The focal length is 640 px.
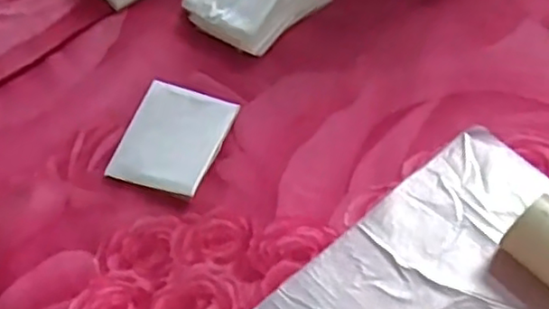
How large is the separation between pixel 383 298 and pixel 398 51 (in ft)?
0.61

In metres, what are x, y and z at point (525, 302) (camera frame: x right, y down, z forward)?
(0.143, 0.084, 0.364)

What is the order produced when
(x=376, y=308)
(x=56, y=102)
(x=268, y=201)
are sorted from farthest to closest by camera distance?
(x=56, y=102) > (x=268, y=201) > (x=376, y=308)

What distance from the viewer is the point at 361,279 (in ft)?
1.24

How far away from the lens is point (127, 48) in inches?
18.85

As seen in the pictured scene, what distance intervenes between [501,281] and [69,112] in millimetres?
300

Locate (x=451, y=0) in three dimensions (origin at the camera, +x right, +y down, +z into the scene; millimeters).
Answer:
(131, -114, 498)

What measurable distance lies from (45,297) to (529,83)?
34.8 cm

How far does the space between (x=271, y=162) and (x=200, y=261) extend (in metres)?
0.08

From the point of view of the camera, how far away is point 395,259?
0.38 metres

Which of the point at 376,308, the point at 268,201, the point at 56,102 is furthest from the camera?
the point at 56,102

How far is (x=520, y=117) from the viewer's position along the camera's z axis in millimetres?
439

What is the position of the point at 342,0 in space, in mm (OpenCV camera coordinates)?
(51, -114, 497)

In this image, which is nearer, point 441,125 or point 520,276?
point 520,276

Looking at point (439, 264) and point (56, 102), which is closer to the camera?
point (439, 264)

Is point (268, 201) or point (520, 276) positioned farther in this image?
point (268, 201)

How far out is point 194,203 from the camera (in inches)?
16.05

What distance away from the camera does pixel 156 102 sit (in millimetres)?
444

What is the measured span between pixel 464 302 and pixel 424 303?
0.02 metres

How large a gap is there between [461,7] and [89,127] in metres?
0.28

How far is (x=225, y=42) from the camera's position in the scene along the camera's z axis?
1.558 feet

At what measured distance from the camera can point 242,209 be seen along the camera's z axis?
406 mm

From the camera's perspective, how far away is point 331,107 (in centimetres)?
44.7
